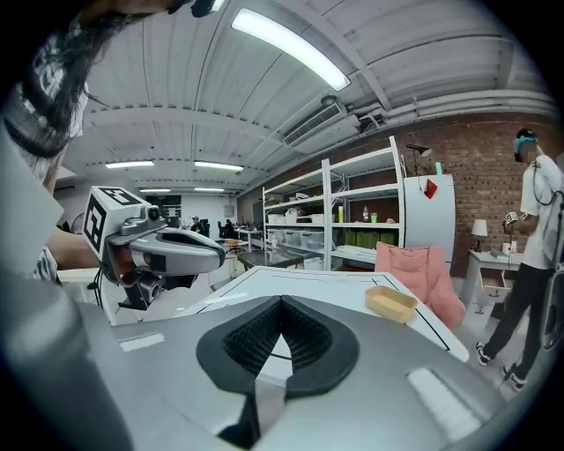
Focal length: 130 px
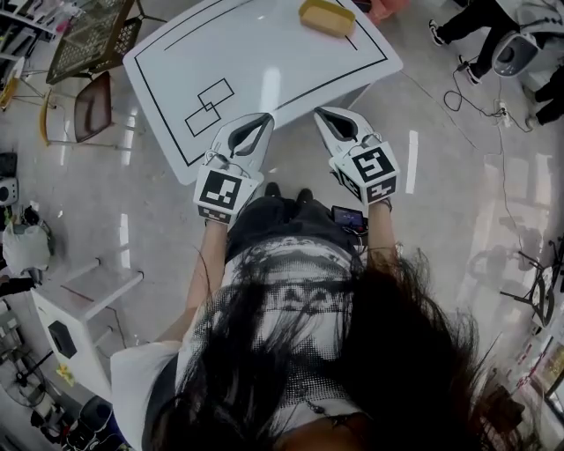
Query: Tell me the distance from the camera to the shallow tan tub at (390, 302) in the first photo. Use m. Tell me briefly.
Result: 0.37 m.
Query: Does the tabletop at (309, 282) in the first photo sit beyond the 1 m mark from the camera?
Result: no
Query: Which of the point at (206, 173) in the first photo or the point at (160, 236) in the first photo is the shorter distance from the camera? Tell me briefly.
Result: The point at (160, 236) in the first photo is closest.
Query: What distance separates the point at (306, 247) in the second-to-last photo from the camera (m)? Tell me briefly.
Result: The depth is 2.33 m.
